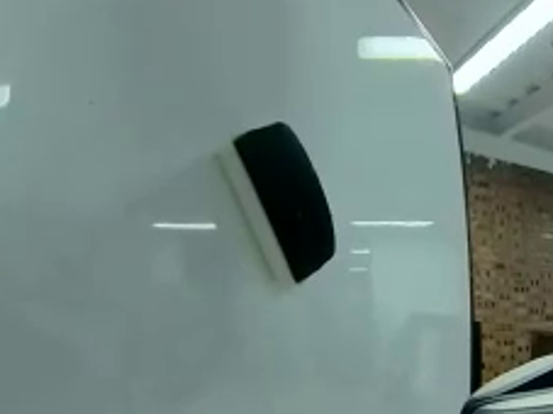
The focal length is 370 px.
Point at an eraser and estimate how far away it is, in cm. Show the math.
Location: (283, 203)
Endpoints: (249, 130), (316, 271)
Span in the image = sqrt((316 - 249)^2 + (271 - 130)^2) = 156 px
True span ≈ 12.4 cm
Depth = focal length * true span / span in the image = 370 * 12.4 / 156 = 29.4 cm
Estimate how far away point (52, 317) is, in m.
0.167
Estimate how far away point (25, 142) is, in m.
0.162
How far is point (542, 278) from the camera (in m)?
2.491
